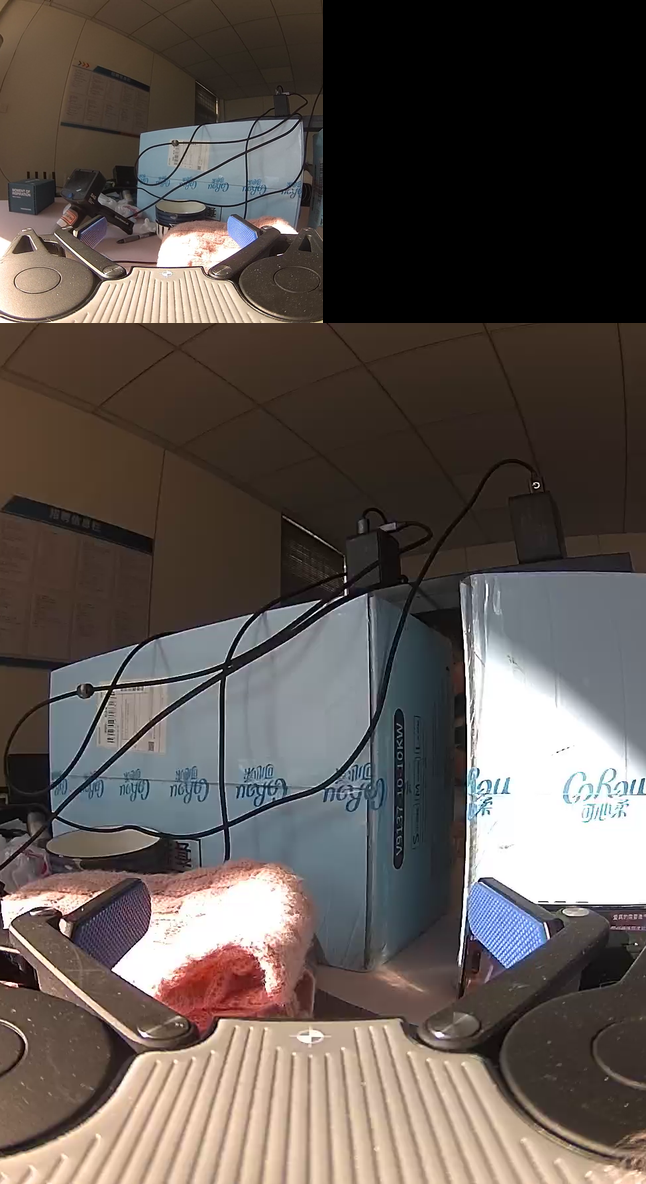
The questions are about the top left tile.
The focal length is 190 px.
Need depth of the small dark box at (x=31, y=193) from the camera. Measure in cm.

That's 45.9 centimeters.

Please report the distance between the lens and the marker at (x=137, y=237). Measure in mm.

Estimated at 395 millimeters.

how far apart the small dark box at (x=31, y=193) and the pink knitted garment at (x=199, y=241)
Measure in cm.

roughly 50.9 centimeters

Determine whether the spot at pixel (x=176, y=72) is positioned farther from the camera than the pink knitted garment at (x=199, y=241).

yes

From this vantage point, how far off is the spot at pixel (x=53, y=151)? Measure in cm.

Depth: 154.4 centimeters.

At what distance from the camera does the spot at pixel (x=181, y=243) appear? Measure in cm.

It's about 22.0 centimeters away.

